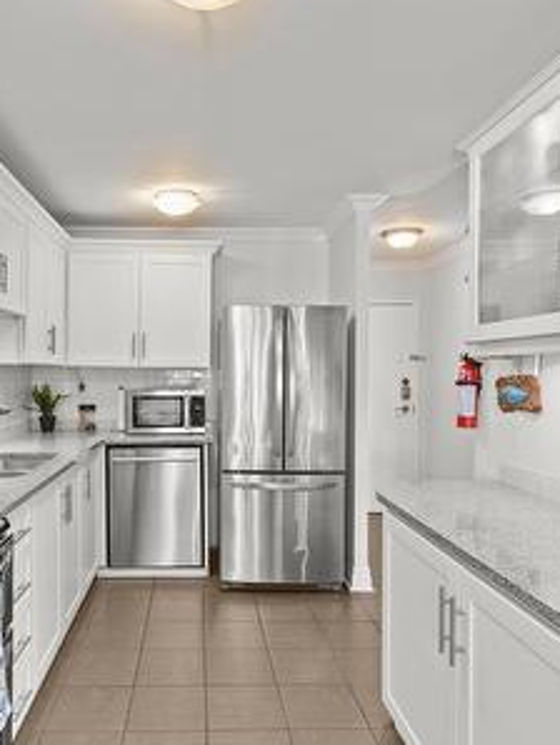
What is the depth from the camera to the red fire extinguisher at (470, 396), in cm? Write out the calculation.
Edges: (469, 354), (461, 428)
Actual span across the line of sight ≈ 33.4 cm
Span in the image = √((469 - 461)² + (428 - 354)²) = 74 px
Focal length ≈ 690 px
Distance from the camera = focal length × actual span / span in the image = 690 × 33.4 / 74 = 311.4 cm
